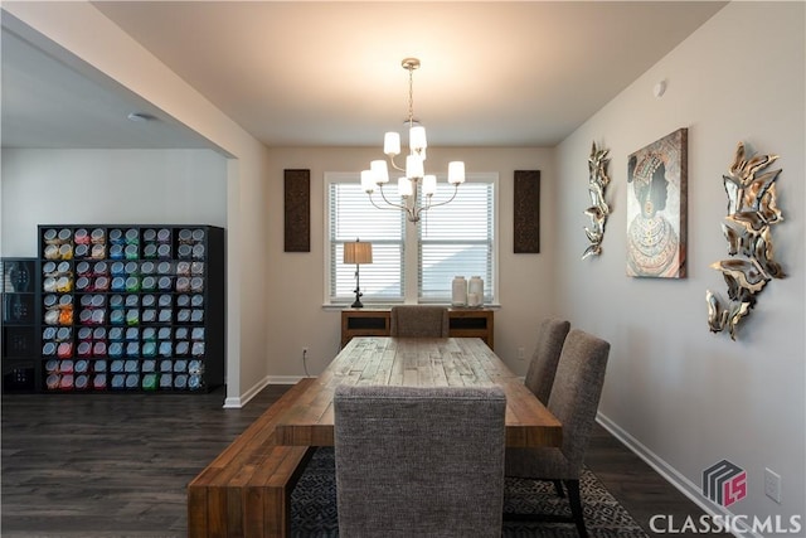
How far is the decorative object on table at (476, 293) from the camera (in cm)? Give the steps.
Endpoints: (475, 276), (475, 306)
Actual span ≈ 32.2 cm
Apparent span = 306 − 276 = 30 px
Focal length ≈ 440 px
Distance from the camera = focal length × actual span / apparent span = 440 × 32.2 / 30 = 472.3 cm
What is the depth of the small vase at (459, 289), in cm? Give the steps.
Endpoints: (459, 275), (459, 306)
Actual span ≈ 32.1 cm
Apparent span = 306 − 275 = 31 px
Distance from the camera = focal length × actual span / apparent span = 440 × 32.1 / 31 = 455.6 cm
